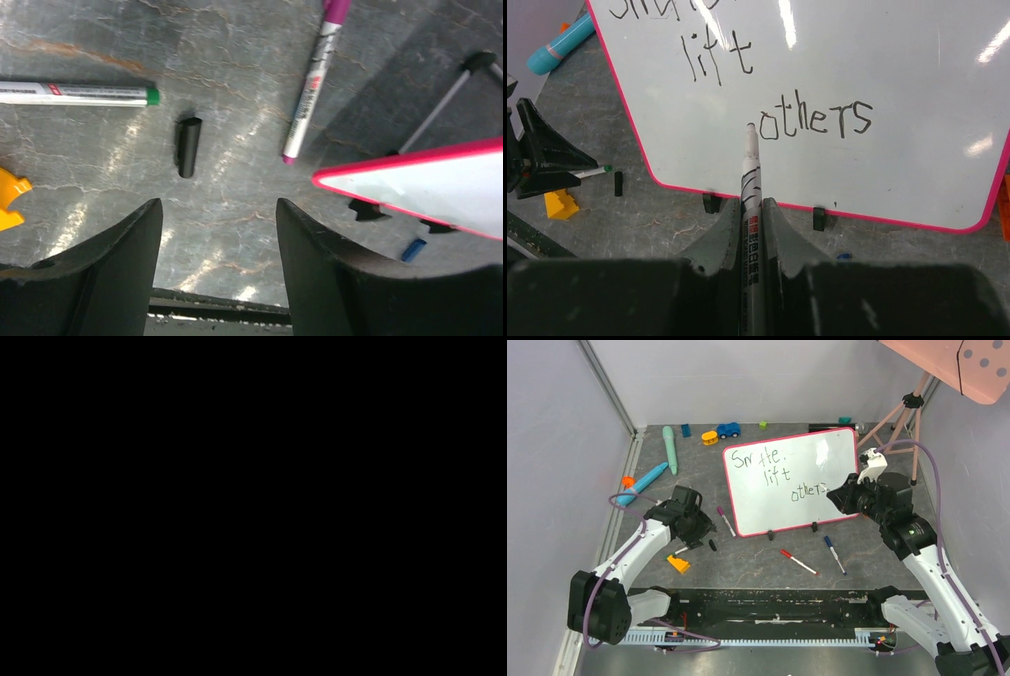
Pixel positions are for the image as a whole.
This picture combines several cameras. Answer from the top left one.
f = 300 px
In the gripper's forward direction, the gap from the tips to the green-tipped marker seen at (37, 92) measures 4.0 cm.
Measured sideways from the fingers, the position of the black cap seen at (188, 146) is 2.0 cm to the left.
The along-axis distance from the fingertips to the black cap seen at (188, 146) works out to 5.1 cm.
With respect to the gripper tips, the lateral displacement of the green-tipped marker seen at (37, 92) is 8.7 cm to the left.
